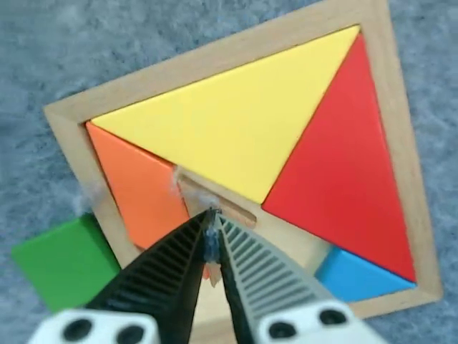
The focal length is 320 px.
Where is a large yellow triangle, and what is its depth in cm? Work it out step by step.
Location: (229, 129)
Edge pixels: (223, 72), (267, 194)
Size in pixels = sqrt((267 - 223)**2 + (194 - 72)**2) = 130 px
Actual size ~ 4.4 cm
Depth = focal length * actual size / size in pixels = 320 * 4.4 / 130 = 10.8 cm
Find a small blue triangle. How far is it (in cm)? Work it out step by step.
Location: (358, 276)
Edge pixels: (355, 301), (373, 263)
Size in pixels = sqrt((373 - 355)**2 + (301 - 263)**2) = 42 px
Actual size ~ 1.7 cm
Depth = focal length * actual size / size in pixels = 320 * 1.7 / 42 = 13.0 cm
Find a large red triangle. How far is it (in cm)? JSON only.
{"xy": [343, 179], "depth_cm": 11.2}
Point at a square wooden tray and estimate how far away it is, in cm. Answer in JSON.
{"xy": [215, 54], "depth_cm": 10.4}
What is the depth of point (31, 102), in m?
0.120
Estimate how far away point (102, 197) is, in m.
0.119
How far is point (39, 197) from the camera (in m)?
0.130
